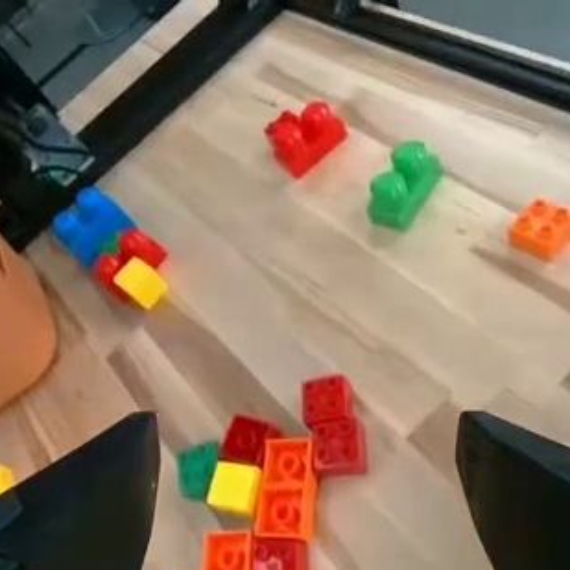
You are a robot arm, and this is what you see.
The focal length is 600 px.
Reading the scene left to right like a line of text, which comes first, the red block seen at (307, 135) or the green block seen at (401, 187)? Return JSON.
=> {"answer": "the red block"}
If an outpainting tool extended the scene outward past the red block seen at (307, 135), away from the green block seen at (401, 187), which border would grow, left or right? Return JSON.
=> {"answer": "left"}
